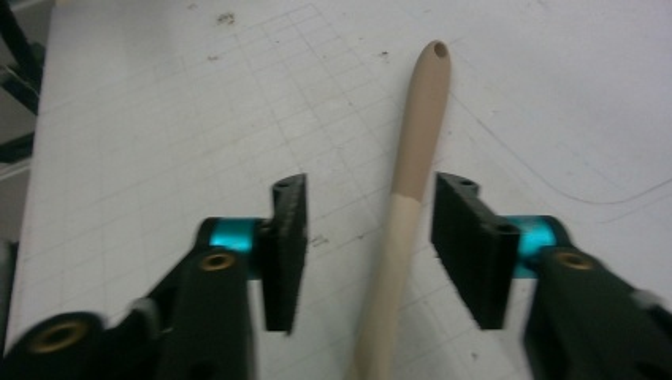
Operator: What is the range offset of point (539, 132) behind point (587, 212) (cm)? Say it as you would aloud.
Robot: three centimetres
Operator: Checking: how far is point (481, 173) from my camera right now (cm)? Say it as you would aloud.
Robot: eighteen centimetres
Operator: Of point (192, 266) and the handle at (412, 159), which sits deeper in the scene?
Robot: the handle at (412, 159)
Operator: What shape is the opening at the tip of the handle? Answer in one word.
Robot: Round
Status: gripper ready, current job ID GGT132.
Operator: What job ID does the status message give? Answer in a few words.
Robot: GGT132
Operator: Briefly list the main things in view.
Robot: Two black gripper jaws, a tan and cream handled tool, a white gridded surface
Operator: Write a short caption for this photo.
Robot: Gripper jaws around a two-tone handle
